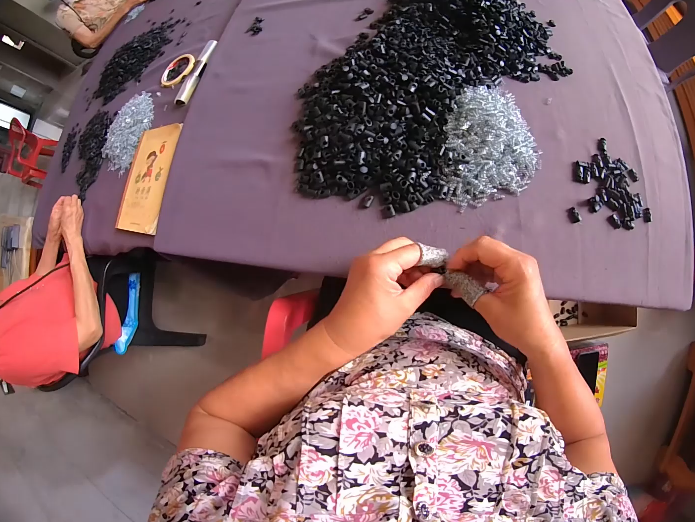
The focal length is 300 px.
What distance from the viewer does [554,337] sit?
233mm

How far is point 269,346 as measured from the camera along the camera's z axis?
41.3 cm

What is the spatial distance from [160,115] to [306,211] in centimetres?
46.4

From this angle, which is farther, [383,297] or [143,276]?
[143,276]

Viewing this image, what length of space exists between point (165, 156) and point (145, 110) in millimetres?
191

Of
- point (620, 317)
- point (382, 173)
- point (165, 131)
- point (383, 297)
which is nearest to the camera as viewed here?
point (383, 297)

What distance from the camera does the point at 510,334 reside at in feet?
0.792

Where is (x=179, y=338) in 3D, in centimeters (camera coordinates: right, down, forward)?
(-62.3, 27.7, 96.8)

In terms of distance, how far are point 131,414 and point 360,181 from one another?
1.423 meters

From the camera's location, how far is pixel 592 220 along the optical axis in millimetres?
299

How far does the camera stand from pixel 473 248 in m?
0.257

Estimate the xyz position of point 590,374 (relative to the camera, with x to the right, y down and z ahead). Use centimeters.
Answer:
(68.6, 32.1, 61.4)

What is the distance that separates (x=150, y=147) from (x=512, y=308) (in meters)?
0.648

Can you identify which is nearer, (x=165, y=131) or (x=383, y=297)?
(x=383, y=297)

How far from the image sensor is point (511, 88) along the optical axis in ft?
1.102

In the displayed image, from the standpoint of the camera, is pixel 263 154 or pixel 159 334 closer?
pixel 263 154

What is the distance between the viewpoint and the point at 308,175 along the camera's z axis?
0.375m

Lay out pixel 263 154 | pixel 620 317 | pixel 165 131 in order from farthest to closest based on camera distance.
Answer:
pixel 620 317 → pixel 165 131 → pixel 263 154

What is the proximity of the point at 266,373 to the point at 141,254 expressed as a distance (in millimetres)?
618

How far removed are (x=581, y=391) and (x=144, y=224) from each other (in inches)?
27.18

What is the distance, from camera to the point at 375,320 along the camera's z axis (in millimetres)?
261

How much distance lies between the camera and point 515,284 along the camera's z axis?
0.228 metres

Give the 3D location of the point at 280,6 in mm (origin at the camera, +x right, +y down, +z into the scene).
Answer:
(-147, -510, 440)
